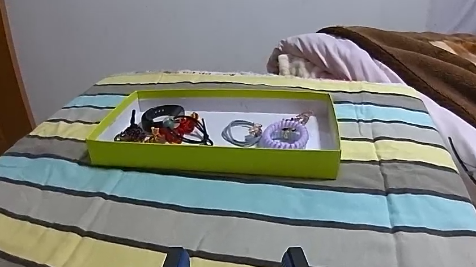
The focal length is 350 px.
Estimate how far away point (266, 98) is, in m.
0.461
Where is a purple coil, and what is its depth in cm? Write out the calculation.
Location: (284, 134)
Edge pixels: (262, 133), (307, 133)
Apparent span = 307 − 262 = 45 px
Physical span ≈ 5.3 cm
Depth = focal length × physical span / apparent span = 350 × 5.3 / 45 = 41.2 cm
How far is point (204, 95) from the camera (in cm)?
47.4
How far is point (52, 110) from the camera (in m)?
1.395
